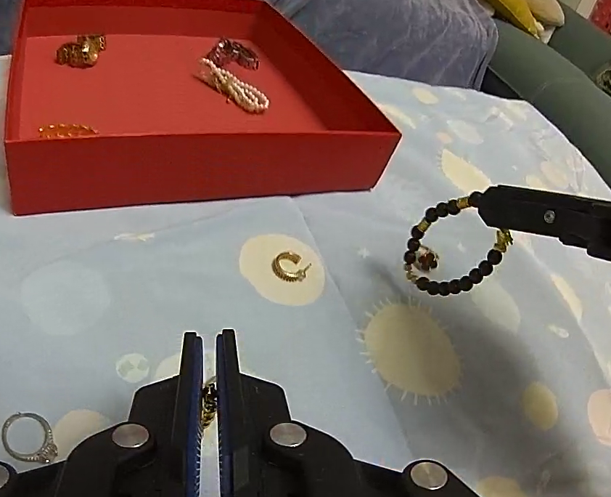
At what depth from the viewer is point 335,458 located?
7.6cm

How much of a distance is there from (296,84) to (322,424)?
0.30 meters

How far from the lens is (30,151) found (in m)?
0.18

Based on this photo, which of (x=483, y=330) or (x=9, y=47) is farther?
(x=9, y=47)

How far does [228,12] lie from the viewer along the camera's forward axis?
40.3 centimetres

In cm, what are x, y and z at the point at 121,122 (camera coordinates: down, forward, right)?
(-8.7, 28.1, -12.4)

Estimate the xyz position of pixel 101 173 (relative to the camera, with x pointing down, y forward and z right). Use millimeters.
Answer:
(-38, 207, -101)

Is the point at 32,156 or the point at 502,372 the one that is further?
the point at 502,372

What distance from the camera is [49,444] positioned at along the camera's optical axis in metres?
0.14

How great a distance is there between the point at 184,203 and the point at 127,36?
0.23 meters

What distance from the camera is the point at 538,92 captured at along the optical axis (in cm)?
108.0

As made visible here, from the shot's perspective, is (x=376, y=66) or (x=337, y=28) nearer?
(x=337, y=28)

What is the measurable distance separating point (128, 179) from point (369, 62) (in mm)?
902

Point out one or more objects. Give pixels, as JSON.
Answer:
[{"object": "beaded bracelet", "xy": [455, 250]}]

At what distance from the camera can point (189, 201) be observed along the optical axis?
0.826 feet

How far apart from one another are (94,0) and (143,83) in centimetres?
11.0

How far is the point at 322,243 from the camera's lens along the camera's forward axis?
274 millimetres

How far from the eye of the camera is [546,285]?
1.111ft
